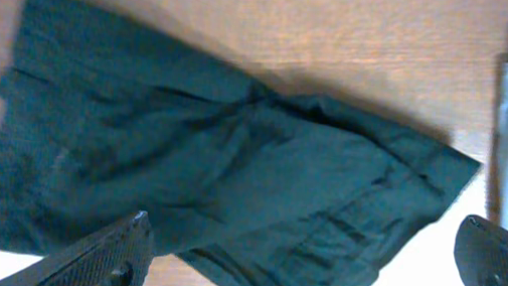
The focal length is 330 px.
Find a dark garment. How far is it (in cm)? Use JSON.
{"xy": [288, 186], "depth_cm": 36.2}
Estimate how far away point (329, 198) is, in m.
0.361
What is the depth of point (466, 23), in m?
0.386
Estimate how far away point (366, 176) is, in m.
0.360
